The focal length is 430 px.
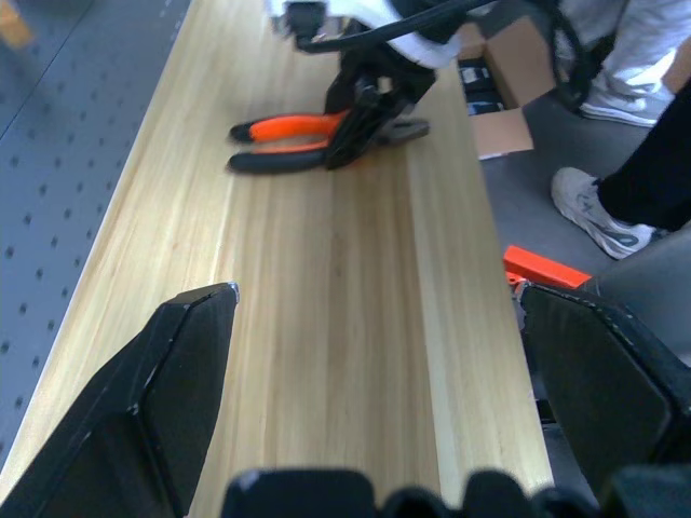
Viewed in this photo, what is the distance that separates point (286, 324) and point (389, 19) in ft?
0.612

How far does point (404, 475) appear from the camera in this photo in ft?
0.725

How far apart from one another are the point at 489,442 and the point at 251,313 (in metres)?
0.161

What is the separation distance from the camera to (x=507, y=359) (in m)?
0.246

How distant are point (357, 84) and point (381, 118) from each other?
0.028m

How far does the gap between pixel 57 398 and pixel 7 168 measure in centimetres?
14.0

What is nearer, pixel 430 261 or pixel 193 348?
pixel 193 348

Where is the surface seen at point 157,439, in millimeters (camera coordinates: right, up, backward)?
(-28, -27, -63)

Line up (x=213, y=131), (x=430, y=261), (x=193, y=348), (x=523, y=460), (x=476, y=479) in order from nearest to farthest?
(x=476, y=479), (x=193, y=348), (x=523, y=460), (x=430, y=261), (x=213, y=131)

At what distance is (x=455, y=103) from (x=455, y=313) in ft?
0.662

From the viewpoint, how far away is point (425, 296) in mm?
272

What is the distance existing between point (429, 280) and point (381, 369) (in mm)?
68

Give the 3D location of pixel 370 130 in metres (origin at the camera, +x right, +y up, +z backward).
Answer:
(0.020, 0.095, -0.302)

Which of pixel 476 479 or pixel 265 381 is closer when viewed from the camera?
pixel 476 479

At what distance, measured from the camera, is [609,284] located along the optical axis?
1.073ft

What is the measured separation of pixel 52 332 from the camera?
0.887 feet

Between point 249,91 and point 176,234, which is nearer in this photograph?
point 176,234

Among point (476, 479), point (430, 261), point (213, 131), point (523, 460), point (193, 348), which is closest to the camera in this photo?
point (476, 479)

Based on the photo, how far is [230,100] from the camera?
0.390m

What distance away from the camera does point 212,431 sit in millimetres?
84

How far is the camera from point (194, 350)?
76mm

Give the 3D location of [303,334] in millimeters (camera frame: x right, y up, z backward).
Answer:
(-25, -45, -266)

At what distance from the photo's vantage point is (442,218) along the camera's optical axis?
303mm
